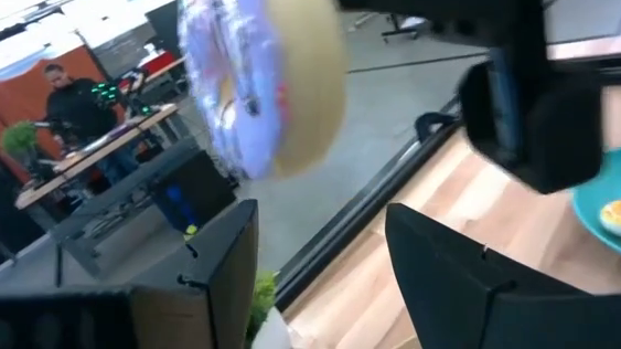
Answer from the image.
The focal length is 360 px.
Side offset from my fingertips to the teal plate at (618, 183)? Report lengths in mm. Leave out the unit. Count right as positive. Answer: 343
How much farther forward along the gripper's axis is the teal plate than the fingertips? Report lengths in mm. Leave out the unit. Answer: 257
